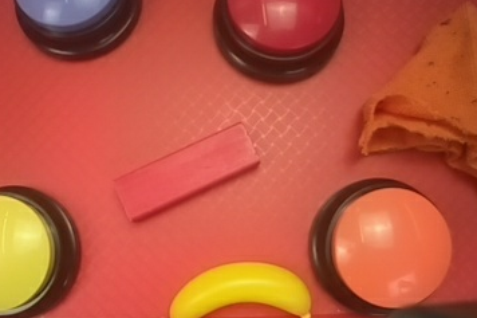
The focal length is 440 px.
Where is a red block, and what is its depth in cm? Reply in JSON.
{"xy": [186, 171], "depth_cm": 28.1}
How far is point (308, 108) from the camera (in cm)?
29.7
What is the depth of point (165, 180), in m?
0.28
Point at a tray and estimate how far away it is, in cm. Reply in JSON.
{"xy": [85, 118], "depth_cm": 29.3}
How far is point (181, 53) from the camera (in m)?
0.30
